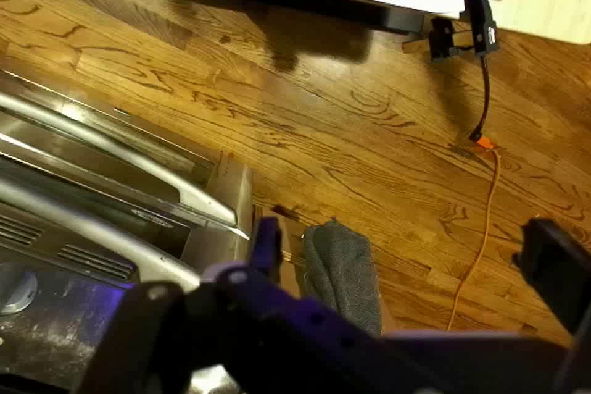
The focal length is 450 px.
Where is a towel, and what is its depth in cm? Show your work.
Location: (340, 265)
Endpoints: (298, 285), (376, 274)
Apparent span = sqrt((376 - 298)^2 + (285 - 274)^2) = 79 px
True span ≈ 16.4 cm
Distance from the camera = focal length * true span / apparent span = 450 * 16.4 / 79 = 93.4 cm
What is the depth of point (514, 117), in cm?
145.5
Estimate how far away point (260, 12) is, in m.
1.271
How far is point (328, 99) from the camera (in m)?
1.372
